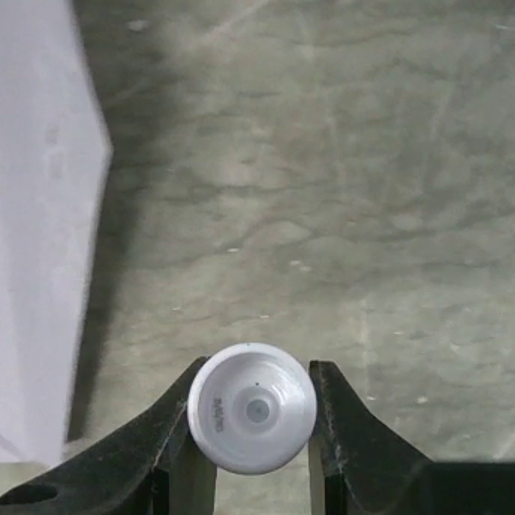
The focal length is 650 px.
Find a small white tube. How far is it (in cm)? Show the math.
Position in the image: (252, 394)
Opposite edges: (252, 343), (252, 473)
Size in the image = 473 - 343 = 130 px
True size ~ 2.2 cm
Depth = focal length * true size / size in the image = 650 * 2.2 / 130 = 11.0 cm
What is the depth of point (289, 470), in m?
0.236
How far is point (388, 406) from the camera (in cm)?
22.9
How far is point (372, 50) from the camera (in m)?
0.195
